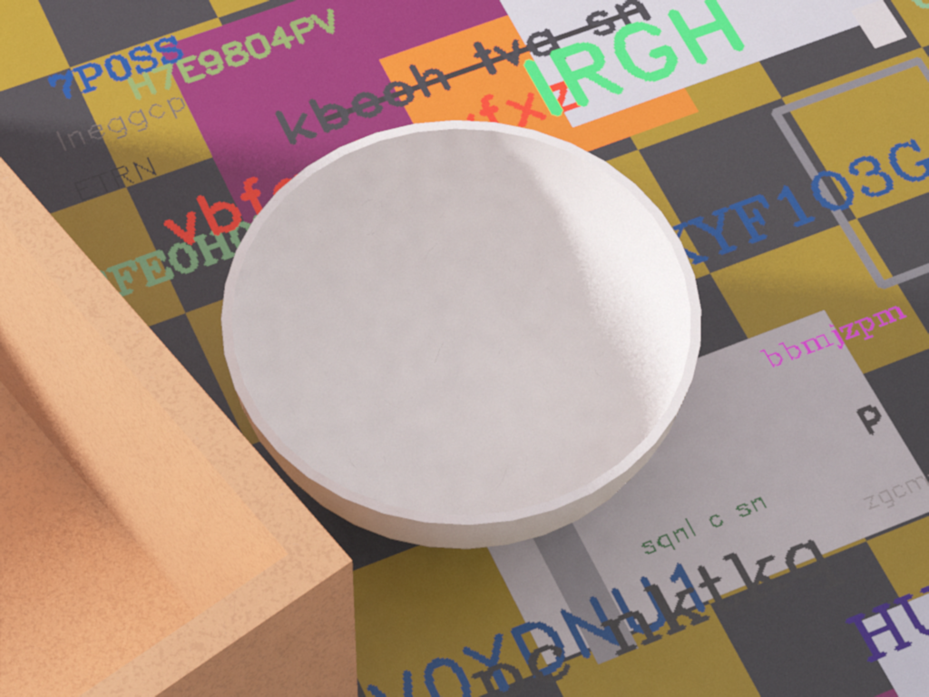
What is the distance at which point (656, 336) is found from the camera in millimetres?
918

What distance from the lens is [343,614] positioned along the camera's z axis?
798 mm

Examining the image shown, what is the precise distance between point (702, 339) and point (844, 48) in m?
0.128

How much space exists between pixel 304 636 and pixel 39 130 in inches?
10.66

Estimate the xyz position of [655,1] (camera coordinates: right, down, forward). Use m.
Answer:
(0.065, -0.118, 1.028)

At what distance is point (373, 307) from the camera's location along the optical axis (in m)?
0.948

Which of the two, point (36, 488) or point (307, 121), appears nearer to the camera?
point (36, 488)

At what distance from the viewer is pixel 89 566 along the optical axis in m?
0.907

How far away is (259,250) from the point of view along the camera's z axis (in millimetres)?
908

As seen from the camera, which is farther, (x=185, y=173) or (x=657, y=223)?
(x=185, y=173)

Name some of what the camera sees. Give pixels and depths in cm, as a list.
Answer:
- bowl (461, 332): 95.1 cm

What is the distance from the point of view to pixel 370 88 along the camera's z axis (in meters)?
1.007

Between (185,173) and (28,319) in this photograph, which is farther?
(185,173)

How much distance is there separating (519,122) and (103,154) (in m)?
0.137

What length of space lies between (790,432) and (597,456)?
0.065 m

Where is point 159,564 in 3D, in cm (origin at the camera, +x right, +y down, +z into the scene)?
(-9.1, 6.4, 90.1)

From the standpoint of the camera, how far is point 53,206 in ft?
3.216

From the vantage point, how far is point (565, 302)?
946 mm
